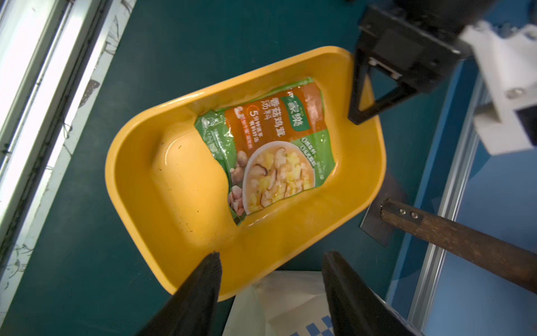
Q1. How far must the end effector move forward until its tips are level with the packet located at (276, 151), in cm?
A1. About 14.8 centimetres, forward only.

